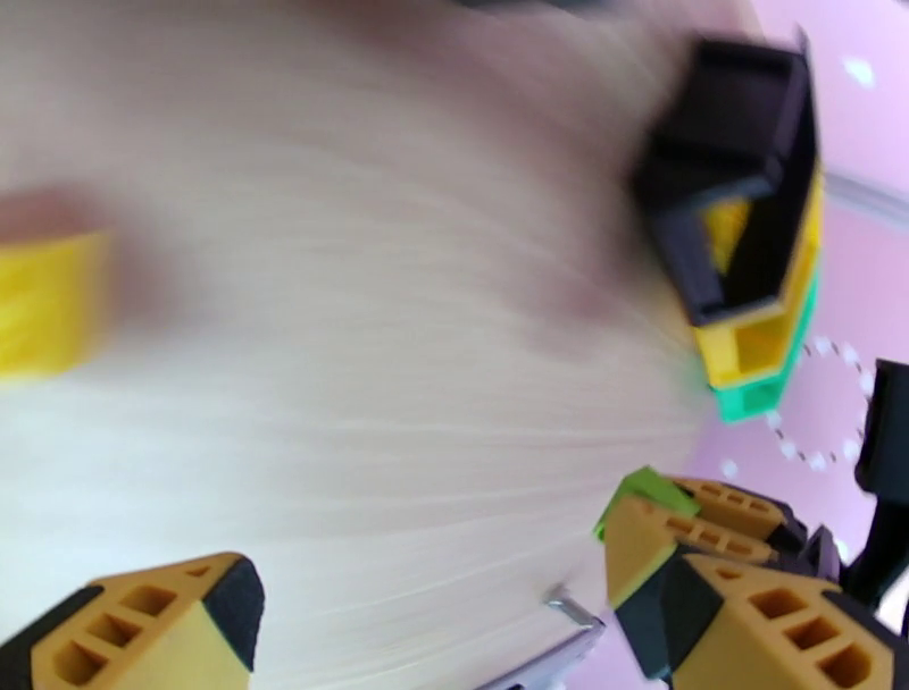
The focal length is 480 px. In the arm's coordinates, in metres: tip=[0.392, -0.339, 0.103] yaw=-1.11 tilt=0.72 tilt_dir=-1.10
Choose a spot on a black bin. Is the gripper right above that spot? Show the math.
Black bin: pixel (739, 91)
Spot straight below the gripper: (284, 407)
Offset right in the image ≈ 0.238 m
Offset up in the image ≈ 0.129 m
Image right, in the arm's axes = (cos(yaw), sin(yaw)) = (cos(-1.11), sin(-1.11)) = (0.445, -0.896)
Image up, in the arm's axes = (-sin(yaw), cos(yaw)) = (0.896, 0.445)
Move = offset right * image right + offset up * image up = 0.238 * (0.445, -0.896) + 0.129 * (0.896, 0.445) = (0.221, -0.156) m
New position = tip + move = (0.392, -0.339) + (0.221, -0.156) = (0.613, -0.495) m
Distance to move = sqrt(0.221^2 + (-0.156)^2) = 0.271 m
Lined up (within 0.02 m)? 0.271 >= 0.02, so no
